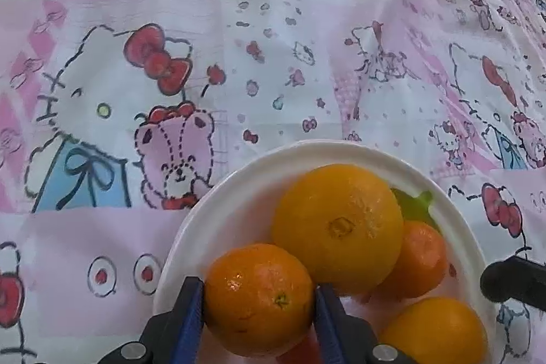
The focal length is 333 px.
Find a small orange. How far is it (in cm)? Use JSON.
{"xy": [257, 299], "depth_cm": 10.4}
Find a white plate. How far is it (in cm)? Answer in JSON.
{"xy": [196, 231], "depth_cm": 14.5}
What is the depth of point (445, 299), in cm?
14.3
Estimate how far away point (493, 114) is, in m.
0.241
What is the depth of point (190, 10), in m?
0.207
